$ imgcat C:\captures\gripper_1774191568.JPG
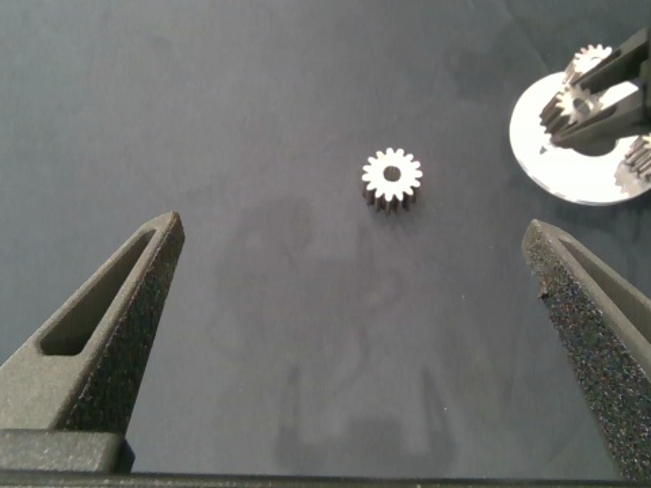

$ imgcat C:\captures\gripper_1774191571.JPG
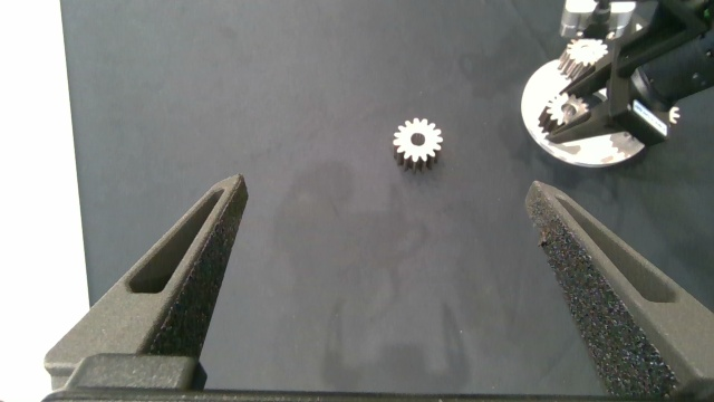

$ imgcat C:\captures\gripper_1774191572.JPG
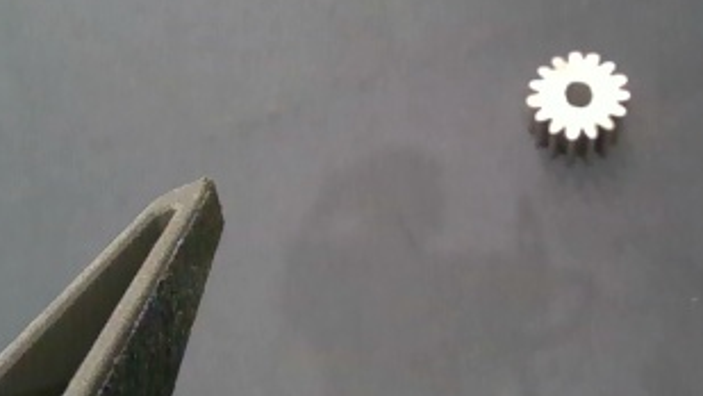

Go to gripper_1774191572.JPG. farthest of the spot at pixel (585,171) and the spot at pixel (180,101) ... spot at pixel (180,101)
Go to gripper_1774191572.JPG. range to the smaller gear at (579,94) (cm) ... 38.3
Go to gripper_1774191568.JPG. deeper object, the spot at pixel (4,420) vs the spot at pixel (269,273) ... spot at pixel (269,273)
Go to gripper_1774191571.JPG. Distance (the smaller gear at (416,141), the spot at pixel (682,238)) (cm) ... 28.0
